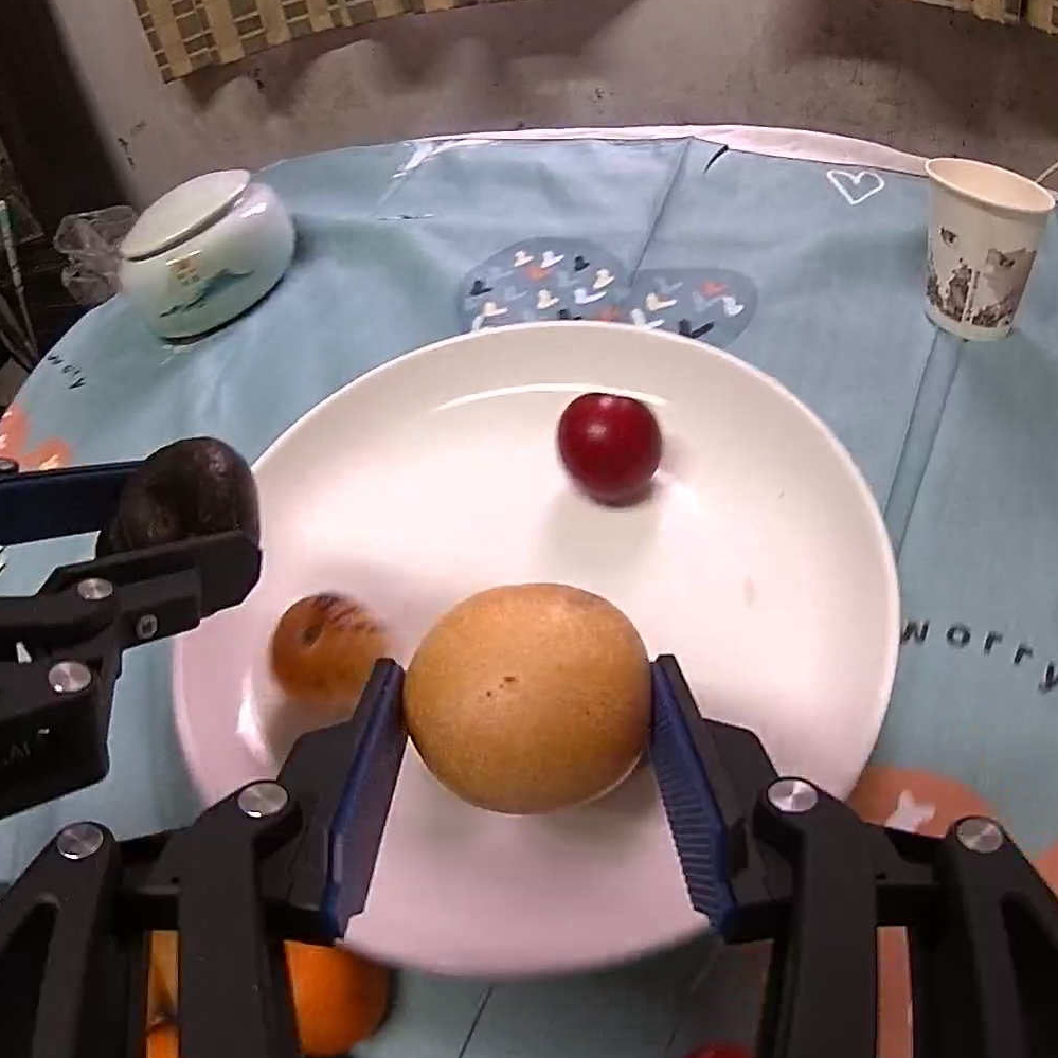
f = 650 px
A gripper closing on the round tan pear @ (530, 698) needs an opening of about 0.042 m.
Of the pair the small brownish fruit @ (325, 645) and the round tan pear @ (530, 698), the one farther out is the small brownish fruit.
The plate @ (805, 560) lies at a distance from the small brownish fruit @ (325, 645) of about 0.163 m.
